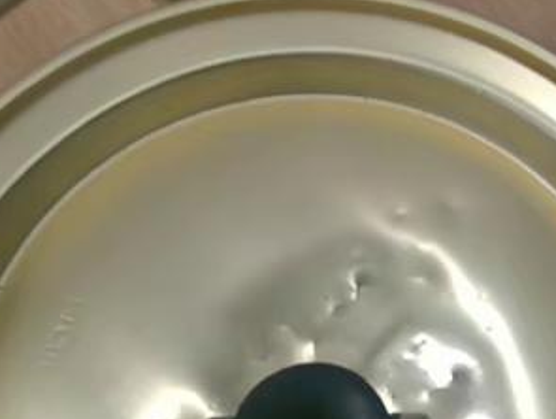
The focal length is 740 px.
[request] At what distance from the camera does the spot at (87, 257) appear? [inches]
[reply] ~5.8 inches
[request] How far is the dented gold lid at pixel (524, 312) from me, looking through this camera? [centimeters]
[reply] ~13.4 centimeters
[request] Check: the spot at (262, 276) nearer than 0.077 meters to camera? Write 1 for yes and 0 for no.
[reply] 0
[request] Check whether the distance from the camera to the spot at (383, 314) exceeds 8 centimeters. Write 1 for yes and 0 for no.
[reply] 1
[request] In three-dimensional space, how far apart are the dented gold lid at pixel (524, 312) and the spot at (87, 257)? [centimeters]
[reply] ~8.4 centimeters
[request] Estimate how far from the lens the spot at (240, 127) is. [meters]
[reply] ~0.150 meters
